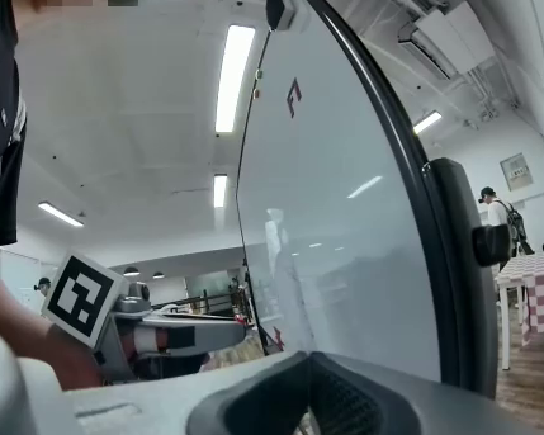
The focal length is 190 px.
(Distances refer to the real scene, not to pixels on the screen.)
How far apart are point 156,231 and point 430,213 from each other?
4.905 metres

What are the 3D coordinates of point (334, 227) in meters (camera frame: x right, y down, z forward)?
(0.073, 0.011, 0.220)

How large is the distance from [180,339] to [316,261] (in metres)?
0.199

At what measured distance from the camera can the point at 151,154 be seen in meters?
3.429

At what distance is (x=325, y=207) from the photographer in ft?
0.785

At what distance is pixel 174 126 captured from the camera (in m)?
3.095

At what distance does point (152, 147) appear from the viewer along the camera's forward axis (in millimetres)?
3330

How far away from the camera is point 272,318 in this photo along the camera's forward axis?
69.7 centimetres

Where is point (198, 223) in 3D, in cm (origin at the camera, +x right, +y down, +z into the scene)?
(-178.1, 11.7, 465.7)

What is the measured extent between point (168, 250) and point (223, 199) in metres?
1.777

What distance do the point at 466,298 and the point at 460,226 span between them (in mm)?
45

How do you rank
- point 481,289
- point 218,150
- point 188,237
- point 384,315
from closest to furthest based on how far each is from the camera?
point 481,289 < point 384,315 < point 218,150 < point 188,237

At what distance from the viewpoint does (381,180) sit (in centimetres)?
15.2

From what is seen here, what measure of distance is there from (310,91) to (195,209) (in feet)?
15.478

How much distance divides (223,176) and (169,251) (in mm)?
2311

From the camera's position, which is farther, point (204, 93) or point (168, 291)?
point (168, 291)

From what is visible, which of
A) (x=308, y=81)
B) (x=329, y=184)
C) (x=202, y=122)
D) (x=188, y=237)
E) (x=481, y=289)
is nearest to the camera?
(x=481, y=289)

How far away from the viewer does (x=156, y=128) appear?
3.043 metres

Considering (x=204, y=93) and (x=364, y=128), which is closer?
(x=364, y=128)

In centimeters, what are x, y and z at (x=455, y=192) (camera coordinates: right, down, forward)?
(10.7, -2.1, 8.4)

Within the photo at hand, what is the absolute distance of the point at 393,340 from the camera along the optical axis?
12.8 cm

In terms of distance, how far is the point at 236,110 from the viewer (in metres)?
2.010
